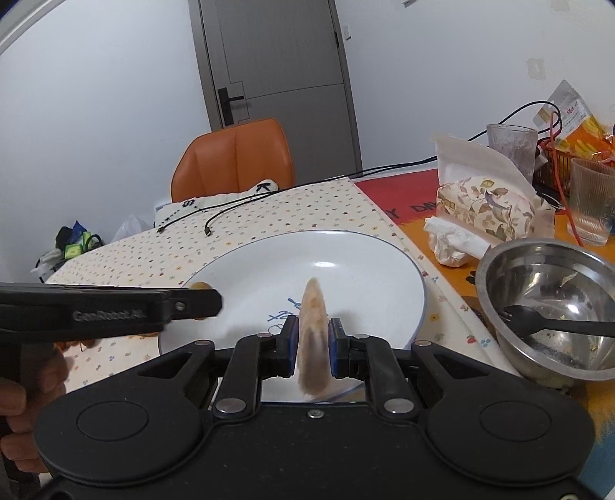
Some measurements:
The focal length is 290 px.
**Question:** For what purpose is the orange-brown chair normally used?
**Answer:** It is normally used for sitting.

**Question:** Find the distance between the point at (313, 335) and the camera. (in inches)
**Answer:** 5.0 inches

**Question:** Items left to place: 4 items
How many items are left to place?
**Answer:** There are 4 items left to place.

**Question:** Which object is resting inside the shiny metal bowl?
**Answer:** A black-handled utensil

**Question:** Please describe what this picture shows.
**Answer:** The picture shows black gripper jaws holding a pale, elongated object in front of a large white plate on a table, with a metal bowl, clear glasses, a chair and a grey door also in view.

